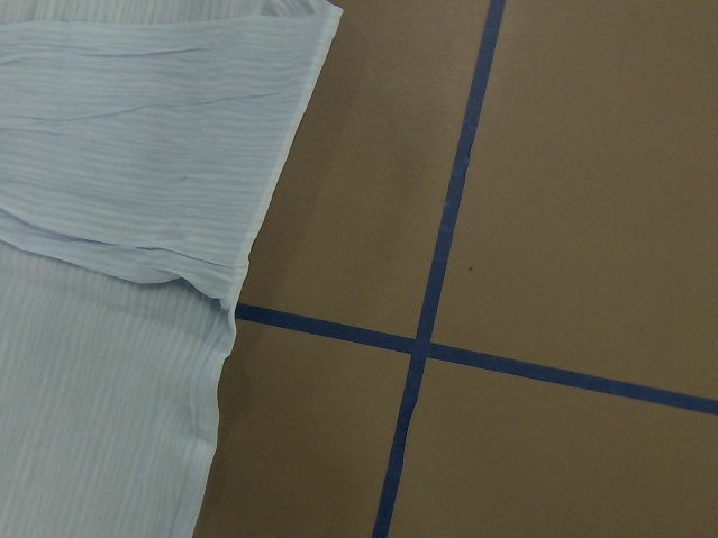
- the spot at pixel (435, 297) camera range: 334 mm
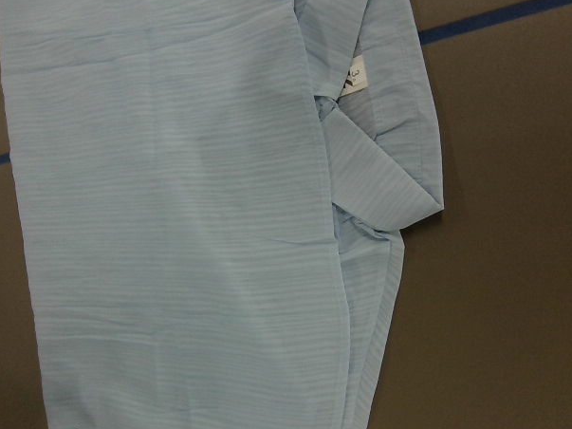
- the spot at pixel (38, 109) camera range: 442 mm
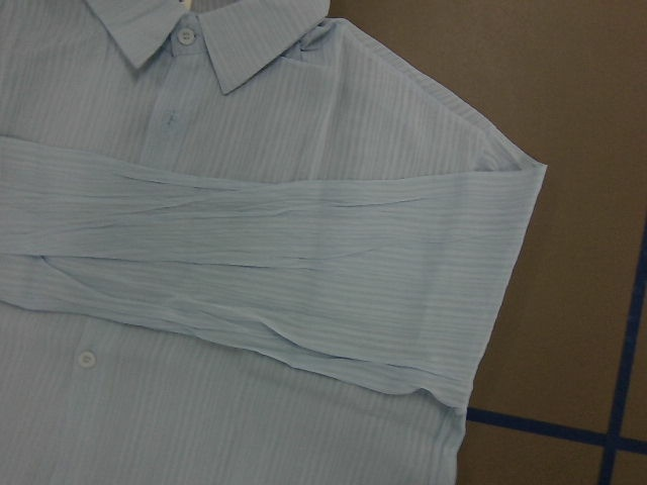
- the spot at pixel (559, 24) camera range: 378 mm
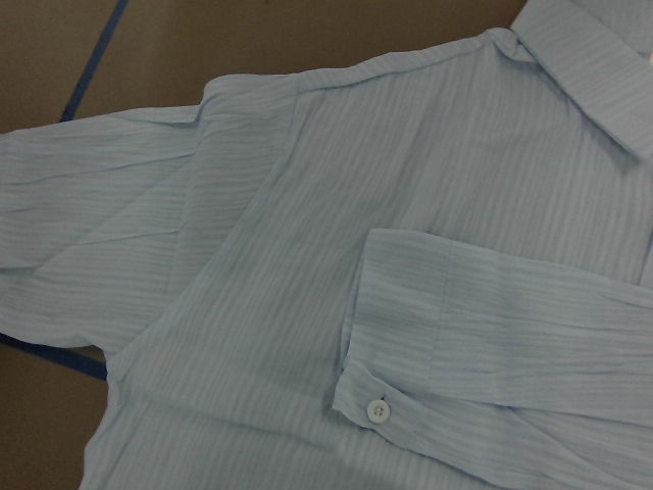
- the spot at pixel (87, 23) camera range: 376 mm
